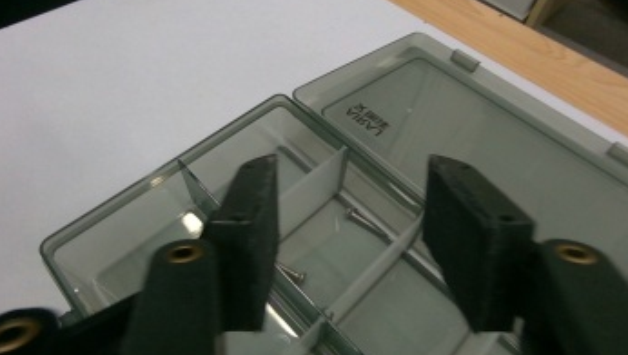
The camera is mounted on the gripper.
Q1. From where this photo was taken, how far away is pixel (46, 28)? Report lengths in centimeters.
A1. 29

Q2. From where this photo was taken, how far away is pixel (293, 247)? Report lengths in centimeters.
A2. 20

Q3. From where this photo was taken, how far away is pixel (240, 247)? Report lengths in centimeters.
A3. 8

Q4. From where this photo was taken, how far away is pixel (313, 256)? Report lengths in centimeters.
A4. 20

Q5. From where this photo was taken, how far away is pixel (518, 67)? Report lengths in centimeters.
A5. 32

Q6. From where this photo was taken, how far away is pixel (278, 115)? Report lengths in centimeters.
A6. 22

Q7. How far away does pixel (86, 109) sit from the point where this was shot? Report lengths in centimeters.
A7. 25

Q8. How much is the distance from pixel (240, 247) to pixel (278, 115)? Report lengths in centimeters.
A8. 15

